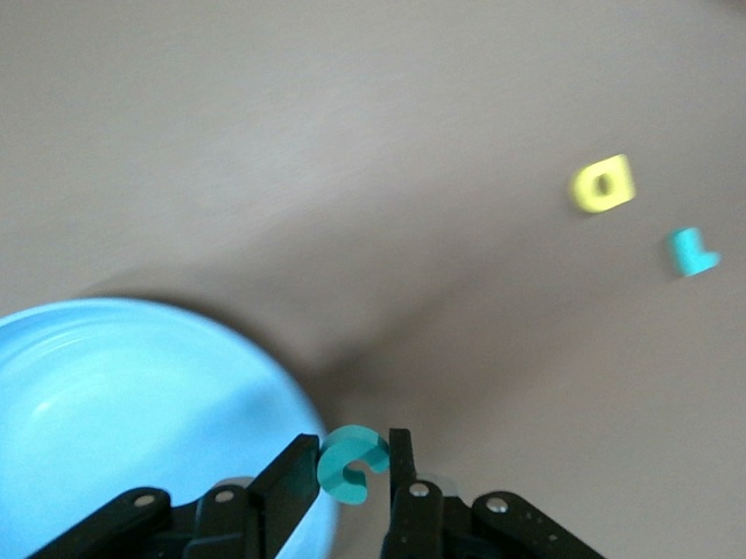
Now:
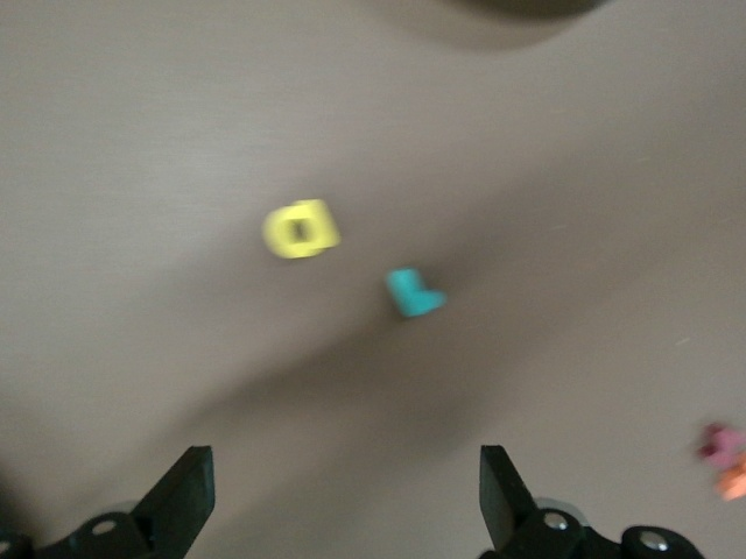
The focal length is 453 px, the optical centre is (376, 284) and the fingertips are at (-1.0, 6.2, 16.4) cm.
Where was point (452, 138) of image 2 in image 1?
out of view
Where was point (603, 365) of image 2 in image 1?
out of view
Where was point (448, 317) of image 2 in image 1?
[719, 276]
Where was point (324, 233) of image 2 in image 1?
[623, 187]
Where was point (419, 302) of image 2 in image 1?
[696, 263]
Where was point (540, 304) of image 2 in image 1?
out of view
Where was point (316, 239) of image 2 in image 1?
[615, 192]
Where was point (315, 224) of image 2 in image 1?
[615, 178]
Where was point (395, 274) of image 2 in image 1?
[679, 234]
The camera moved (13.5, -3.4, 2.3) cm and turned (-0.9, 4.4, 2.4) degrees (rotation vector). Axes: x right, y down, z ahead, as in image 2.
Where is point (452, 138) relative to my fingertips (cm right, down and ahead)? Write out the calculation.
Match in image 1: out of view, so can't triangulate
Estimated depth ~ 23.0 cm
Right of the camera = (x - centre x) * depth / focal length = (452 - 376) * 23.0 / 453 = 3.9 cm
Down from the camera = (y - centre y) * depth / focal length = (138 - 284) * 23.0 / 453 = -7.4 cm
From the fingertips = (right, down, depth) - fingertips = (3.9, -7.4, 23.0) - (-1.0, 6.2, 16.4) = (4.9, -13.6, 6.6) cm
Between the fingers? no
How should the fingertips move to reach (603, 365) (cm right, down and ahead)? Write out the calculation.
Match in image 1: out of view, so can't triangulate
Estimated depth ~ 26.7 cm
Right of the camera = (x - centre x) * depth / focal length = (603 - 376) * 26.7 / 453 = 13.4 cm
Down from the camera = (y - centre y) * depth / focal length = (365 - 284) * 26.7 / 453 = 4.8 cm
From the fingertips = (right, down, depth) - fingertips = (13.4, 4.8, 26.7) - (-1.0, 6.2, 16.4) = (14.4, -1.4, 10.3) cm
Between the fingers? no
